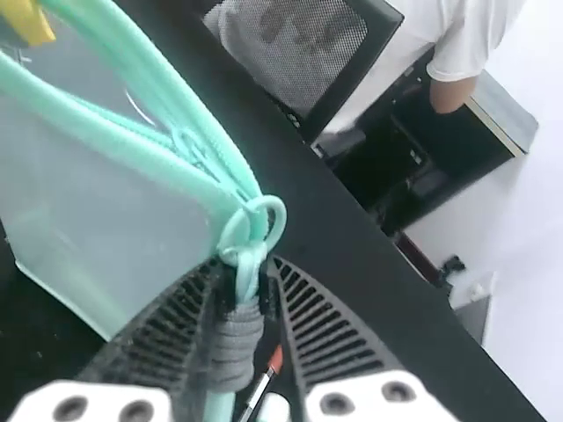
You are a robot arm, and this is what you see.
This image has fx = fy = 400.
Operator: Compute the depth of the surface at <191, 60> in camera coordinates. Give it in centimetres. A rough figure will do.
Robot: 50
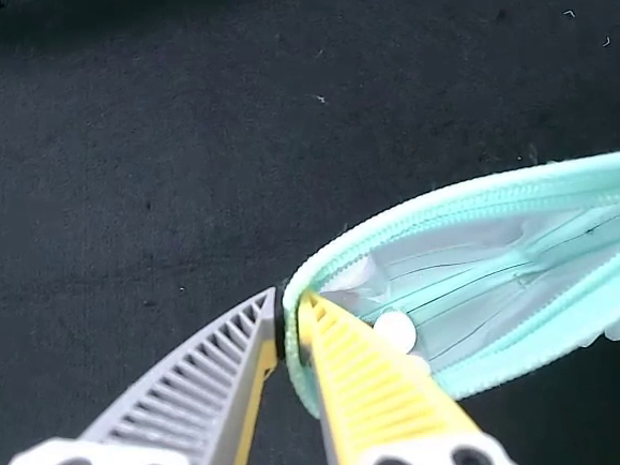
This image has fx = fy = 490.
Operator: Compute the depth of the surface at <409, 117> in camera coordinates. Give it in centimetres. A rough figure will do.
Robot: 31
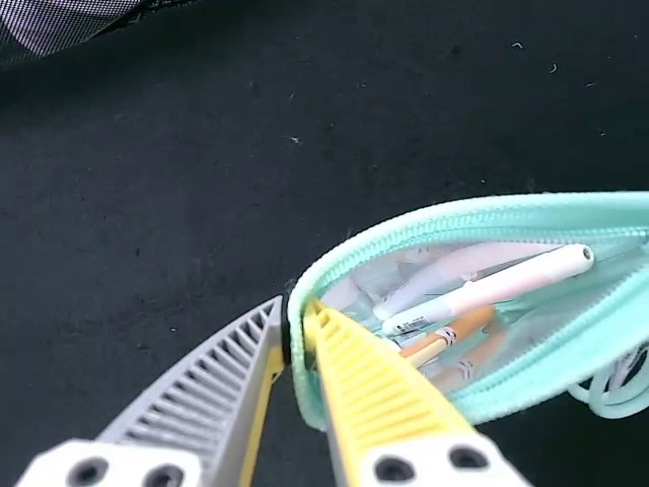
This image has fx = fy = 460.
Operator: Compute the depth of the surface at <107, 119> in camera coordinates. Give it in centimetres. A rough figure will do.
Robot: 33
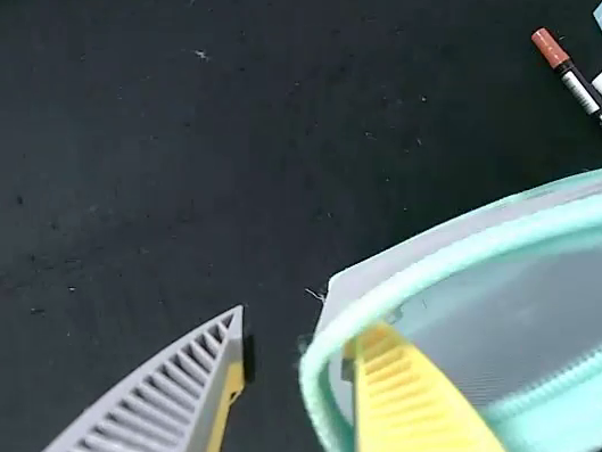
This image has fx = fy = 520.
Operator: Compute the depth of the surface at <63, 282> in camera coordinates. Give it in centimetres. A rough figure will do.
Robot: 32
